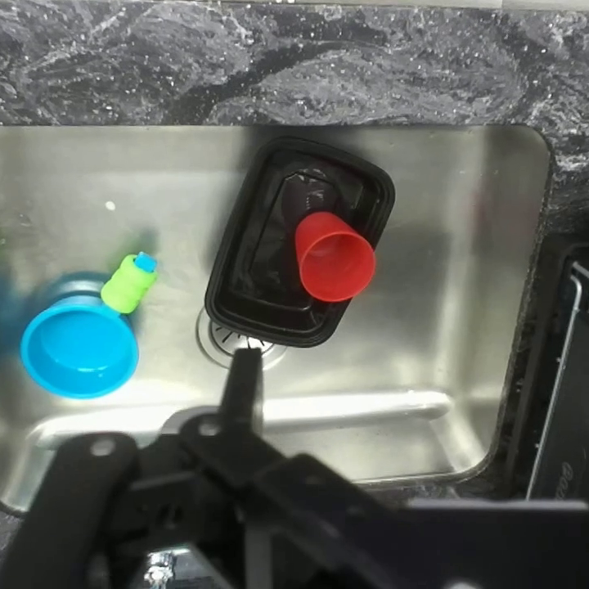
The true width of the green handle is 4.0 cm.
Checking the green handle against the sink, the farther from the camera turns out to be the sink.
